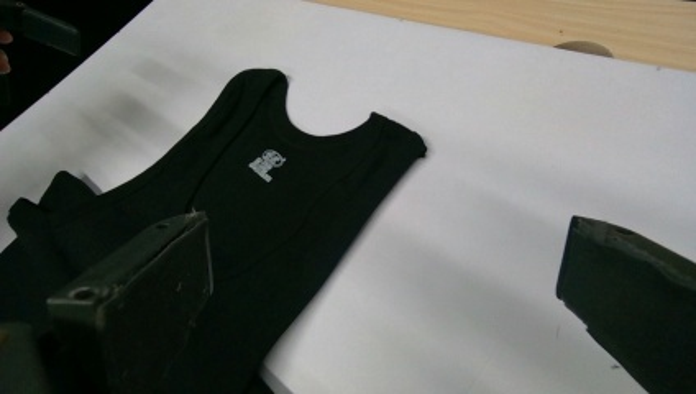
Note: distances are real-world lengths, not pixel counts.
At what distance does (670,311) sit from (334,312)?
16.9 centimetres

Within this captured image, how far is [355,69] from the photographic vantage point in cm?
31.3

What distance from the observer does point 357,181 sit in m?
0.249

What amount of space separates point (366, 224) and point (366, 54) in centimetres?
16.8

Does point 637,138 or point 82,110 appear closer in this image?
point 637,138

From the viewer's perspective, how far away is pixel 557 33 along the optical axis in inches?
11.60

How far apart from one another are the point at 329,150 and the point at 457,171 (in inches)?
3.76

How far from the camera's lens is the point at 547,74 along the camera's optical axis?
0.251m

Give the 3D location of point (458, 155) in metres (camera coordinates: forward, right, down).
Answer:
(0.239, 0.075, -0.028)

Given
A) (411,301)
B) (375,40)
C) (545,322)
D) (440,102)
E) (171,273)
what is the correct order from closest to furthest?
(171,273) → (545,322) → (411,301) → (440,102) → (375,40)

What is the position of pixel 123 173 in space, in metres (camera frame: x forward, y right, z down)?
(0.340, -0.214, -0.023)

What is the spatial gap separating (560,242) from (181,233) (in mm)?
192

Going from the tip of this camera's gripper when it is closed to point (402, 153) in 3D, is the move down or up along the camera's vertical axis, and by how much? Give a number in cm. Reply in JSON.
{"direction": "up", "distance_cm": 3.7}

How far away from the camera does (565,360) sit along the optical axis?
16.7 centimetres

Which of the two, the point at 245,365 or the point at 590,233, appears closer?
the point at 590,233

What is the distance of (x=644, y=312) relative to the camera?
0.068 metres

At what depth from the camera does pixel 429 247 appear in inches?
8.41

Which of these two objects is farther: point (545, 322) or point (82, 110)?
point (82, 110)

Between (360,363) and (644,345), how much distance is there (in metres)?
0.148

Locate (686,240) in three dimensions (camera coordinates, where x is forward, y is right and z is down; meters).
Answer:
(0.176, 0.168, 0.022)

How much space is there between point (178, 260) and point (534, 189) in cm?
20.2

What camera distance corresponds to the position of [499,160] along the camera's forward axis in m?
0.228

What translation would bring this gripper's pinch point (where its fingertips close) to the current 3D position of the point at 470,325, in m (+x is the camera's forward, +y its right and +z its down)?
(0.074, 0.055, 0.061)

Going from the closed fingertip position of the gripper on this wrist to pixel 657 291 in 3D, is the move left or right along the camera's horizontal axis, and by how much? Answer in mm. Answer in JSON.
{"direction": "right", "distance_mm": 48}

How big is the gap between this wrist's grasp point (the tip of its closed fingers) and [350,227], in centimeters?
12.1

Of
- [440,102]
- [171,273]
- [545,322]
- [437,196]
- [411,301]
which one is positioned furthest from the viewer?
[440,102]

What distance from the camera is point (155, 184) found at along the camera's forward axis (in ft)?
1.024
